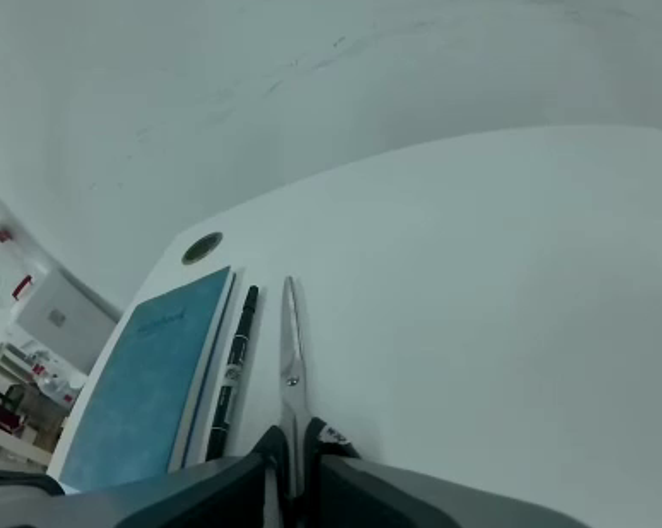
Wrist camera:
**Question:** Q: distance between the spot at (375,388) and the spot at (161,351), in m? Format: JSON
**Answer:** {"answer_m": 0.17}

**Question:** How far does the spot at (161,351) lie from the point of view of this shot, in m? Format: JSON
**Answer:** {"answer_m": 0.17}

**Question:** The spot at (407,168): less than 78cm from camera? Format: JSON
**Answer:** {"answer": true}

